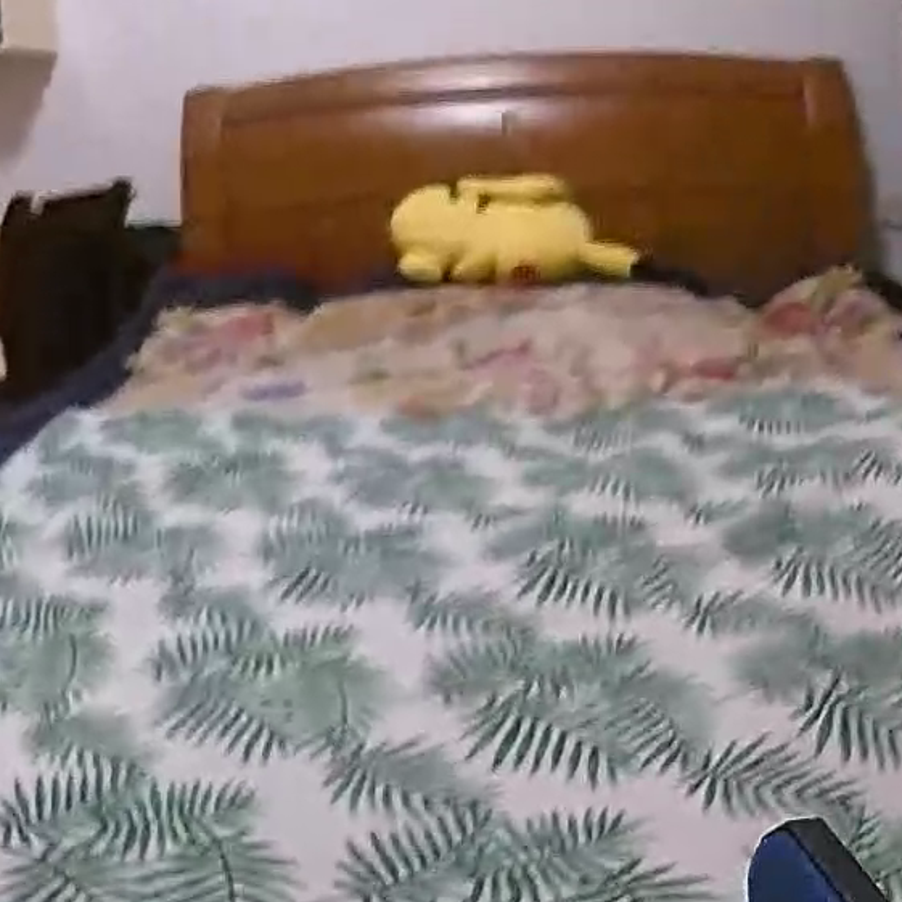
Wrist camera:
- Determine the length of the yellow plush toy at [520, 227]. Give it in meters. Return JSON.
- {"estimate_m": 0.38}
